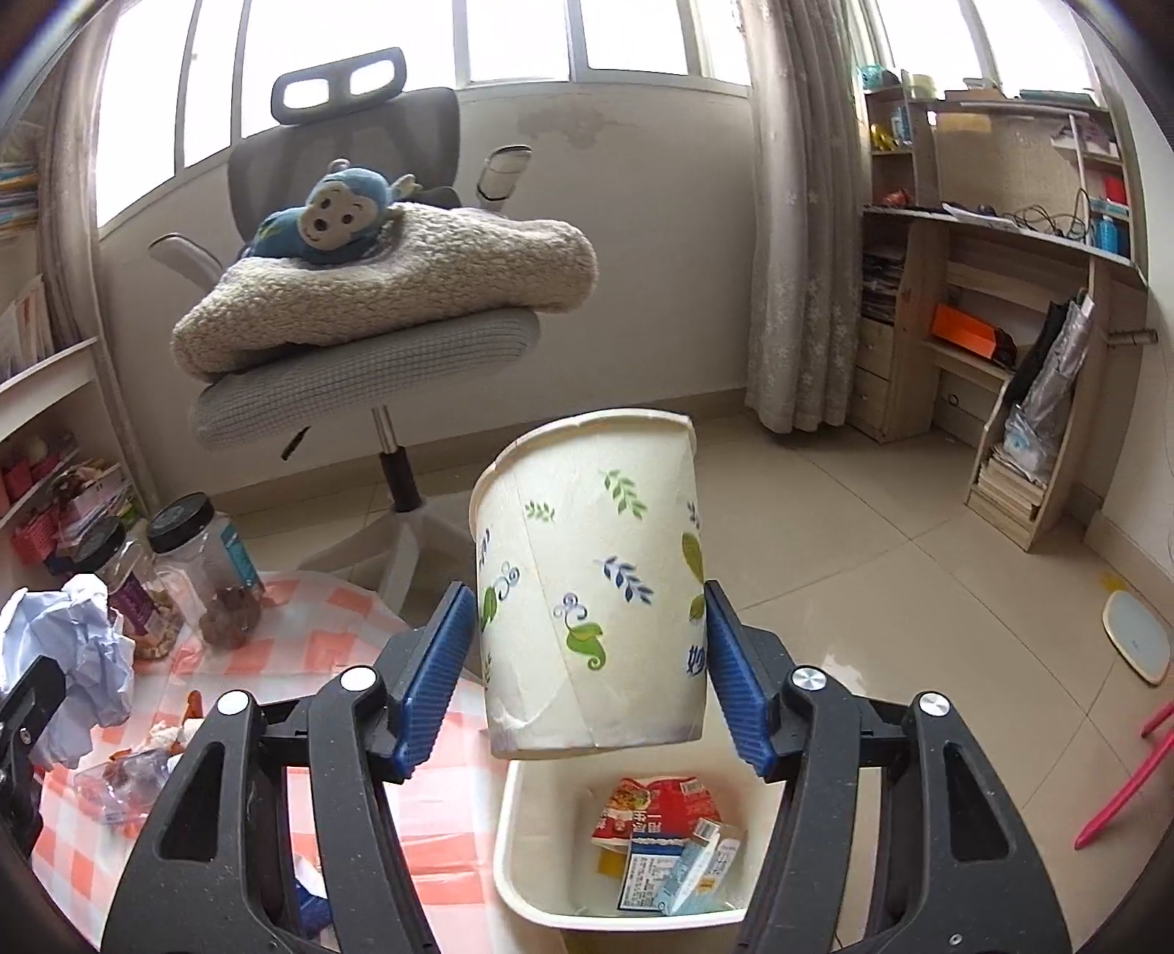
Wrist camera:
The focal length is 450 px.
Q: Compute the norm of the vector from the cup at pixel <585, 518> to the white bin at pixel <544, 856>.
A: 14.4 inches.
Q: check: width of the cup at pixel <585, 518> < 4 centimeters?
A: No.
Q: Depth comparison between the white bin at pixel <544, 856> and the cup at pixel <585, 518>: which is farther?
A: The white bin.
